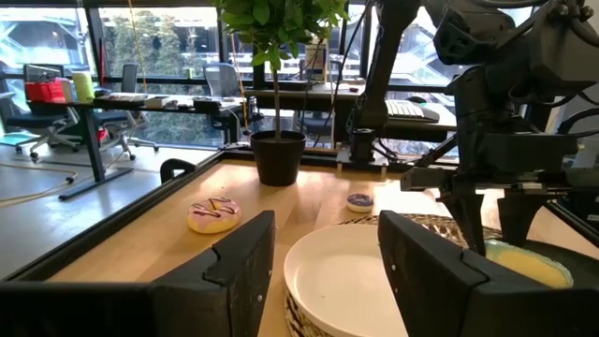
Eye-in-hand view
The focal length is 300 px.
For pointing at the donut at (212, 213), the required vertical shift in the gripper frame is down.
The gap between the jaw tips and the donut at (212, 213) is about 356 mm.
